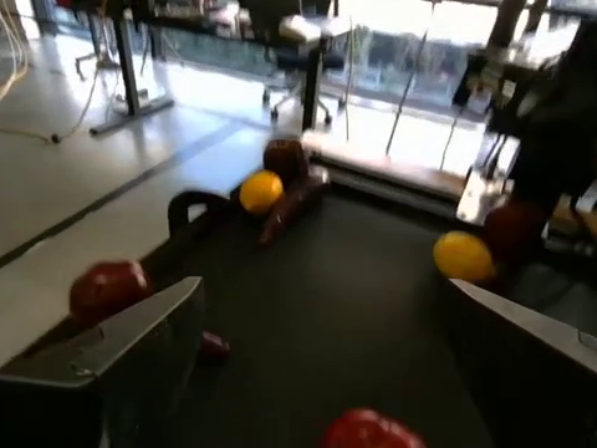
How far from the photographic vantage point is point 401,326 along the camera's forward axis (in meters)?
0.42

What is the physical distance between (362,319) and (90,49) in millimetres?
4589

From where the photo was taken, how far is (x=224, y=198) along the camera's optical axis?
0.54 meters

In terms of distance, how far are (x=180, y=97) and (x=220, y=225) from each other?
305.9 centimetres

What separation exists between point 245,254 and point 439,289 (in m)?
0.23

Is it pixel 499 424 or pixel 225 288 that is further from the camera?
pixel 225 288

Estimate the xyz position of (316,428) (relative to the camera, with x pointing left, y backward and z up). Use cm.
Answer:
(-1.5, -32.5, -16.7)

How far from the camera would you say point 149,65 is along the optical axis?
12.416ft

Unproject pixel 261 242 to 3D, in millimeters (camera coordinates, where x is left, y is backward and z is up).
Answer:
(46, -499, -22)

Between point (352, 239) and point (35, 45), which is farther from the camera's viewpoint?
point (35, 45)

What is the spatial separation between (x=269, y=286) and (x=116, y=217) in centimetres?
171.3

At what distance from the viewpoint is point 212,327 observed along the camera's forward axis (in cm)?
39.6

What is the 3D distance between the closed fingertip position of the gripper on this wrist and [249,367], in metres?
0.28

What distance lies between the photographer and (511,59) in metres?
0.38

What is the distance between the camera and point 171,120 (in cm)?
290.8

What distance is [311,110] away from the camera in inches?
86.83

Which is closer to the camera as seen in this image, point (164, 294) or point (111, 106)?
point (164, 294)

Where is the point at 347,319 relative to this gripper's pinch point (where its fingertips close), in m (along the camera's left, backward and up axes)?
(-0.044, -0.311, -0.079)

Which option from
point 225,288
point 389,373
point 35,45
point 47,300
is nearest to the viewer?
point 389,373

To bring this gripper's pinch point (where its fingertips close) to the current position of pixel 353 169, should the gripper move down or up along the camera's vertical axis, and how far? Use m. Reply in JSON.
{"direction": "up", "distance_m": 0.107}

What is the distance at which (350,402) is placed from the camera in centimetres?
34.6

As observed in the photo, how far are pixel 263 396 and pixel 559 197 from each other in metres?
0.41

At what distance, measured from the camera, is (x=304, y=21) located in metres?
1.96

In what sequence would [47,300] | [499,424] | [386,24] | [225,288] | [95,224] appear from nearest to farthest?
[499,424], [225,288], [47,300], [95,224], [386,24]

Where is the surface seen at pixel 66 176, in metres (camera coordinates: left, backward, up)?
(1.296, -2.198, 0.268)

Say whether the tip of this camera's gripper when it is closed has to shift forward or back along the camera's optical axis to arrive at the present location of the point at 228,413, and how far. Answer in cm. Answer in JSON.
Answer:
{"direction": "forward", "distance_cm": 21.9}

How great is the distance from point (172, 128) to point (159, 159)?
45.7cm
